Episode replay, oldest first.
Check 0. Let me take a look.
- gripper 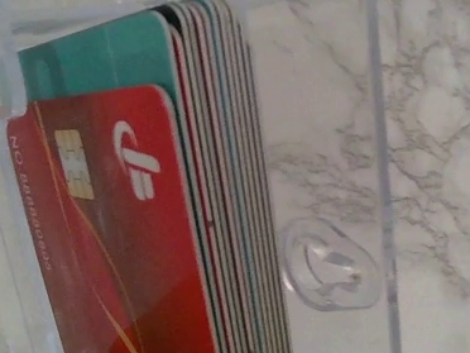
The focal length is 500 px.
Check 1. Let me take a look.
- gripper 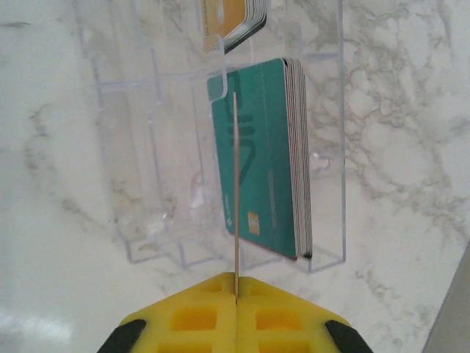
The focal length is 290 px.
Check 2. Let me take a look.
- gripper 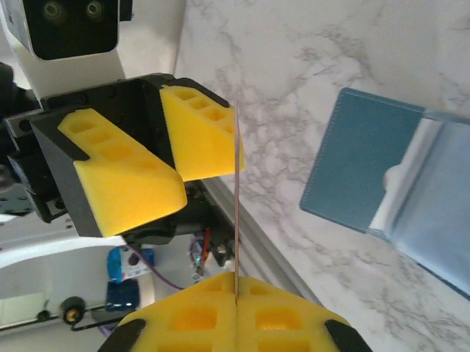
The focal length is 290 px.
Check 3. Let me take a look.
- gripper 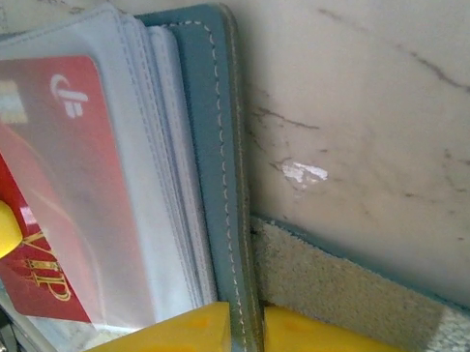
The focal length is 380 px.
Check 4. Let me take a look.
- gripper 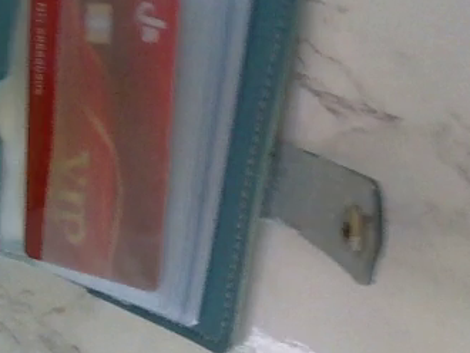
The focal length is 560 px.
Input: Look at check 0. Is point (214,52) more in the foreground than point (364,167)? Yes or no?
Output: yes
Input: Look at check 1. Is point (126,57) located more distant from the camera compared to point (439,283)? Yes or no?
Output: no
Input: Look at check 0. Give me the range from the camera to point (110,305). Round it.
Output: It's about 9 cm away.
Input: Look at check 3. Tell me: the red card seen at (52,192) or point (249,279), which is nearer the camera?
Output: point (249,279)
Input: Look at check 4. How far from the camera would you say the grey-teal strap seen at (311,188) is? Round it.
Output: It's about 15 cm away.
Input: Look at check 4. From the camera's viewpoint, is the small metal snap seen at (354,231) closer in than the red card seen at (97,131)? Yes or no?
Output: yes
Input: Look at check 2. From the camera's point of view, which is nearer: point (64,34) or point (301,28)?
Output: The nearer one is point (64,34).
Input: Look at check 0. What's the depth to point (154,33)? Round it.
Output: Around 6 cm.
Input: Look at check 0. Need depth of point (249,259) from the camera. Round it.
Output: Somewhere near 7 cm.
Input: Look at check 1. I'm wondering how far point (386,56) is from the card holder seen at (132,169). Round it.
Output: Straight line: 26 cm.
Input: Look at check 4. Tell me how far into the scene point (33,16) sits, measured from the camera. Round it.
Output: About 18 cm.
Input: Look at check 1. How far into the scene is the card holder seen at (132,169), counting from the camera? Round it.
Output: Maybe 19 cm.
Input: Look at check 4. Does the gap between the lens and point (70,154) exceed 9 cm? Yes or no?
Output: yes
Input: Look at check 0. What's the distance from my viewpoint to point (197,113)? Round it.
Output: 6 cm from the camera.
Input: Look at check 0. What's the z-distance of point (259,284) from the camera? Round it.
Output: Somewhere near 7 cm.
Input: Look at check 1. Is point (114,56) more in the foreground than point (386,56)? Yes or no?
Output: yes
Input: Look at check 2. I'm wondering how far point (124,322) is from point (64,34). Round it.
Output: My estimate is 13 cm.
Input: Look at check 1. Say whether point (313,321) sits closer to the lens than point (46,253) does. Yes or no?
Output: yes
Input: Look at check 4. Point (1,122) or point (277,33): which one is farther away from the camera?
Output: Looks like point (1,122).
